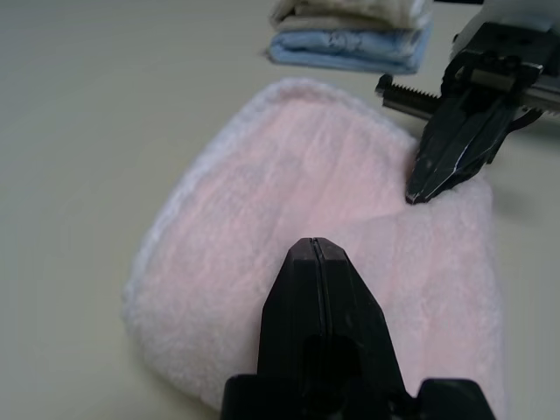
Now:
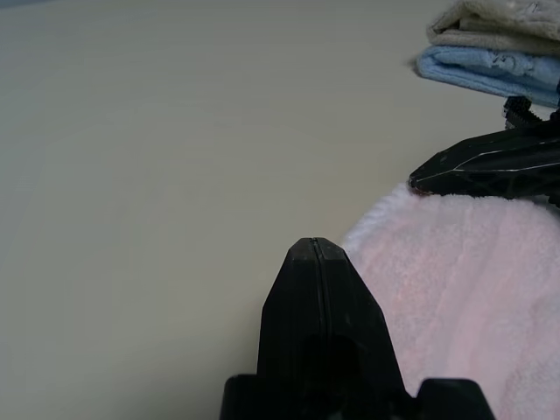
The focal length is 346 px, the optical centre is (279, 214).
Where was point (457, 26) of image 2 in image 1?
[293, 13]
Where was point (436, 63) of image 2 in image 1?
[284, 49]
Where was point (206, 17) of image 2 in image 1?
[50, 34]
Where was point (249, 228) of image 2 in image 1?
[121, 236]
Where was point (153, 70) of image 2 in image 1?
out of view
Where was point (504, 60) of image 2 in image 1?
[337, 39]
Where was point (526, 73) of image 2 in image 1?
[356, 47]
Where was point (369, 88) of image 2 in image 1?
[228, 81]
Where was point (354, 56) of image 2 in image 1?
[212, 53]
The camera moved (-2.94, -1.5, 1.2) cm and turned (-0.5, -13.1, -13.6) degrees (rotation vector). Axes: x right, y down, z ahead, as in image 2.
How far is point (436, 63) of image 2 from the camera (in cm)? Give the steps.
Match in image 1: (284, 49)
Lens distortion: small
Corrected for the turn = (284, 49) rotated by (0.5, 13.1, 13.6) degrees = (406, 54)
Disparity in x = 406 - 436 = -30 px
Pixels from centre = 406 - 279 = 127 px
Depth = (focal length × move right - pixels from centre × move ahead) / disparity = (346 × (-2.94) - 127 × 1.2) / (-30) = (-1017.24 - 152.4) / (-30) = -1169.64 / (-30) = 39.0 cm
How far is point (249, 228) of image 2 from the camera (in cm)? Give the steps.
Match in image 1: (121, 236)
Lens distortion: small
Corrected for the turn = (121, 236) rotated by (0.5, 13.1, 13.6) degrees = (208, 205)
Disparity in x = 208 - 249 = -41 px
Pixels from centre = 208 - 279 = -71 px
Depth = (focal length × move right - pixels from centre × move ahead) / disparity = (346 × (-2.94) - (-71) × 1.2) / (-41) = (-1017.24 - (-85.2)) / (-41) = -932.04 / (-41) = 22.7 cm
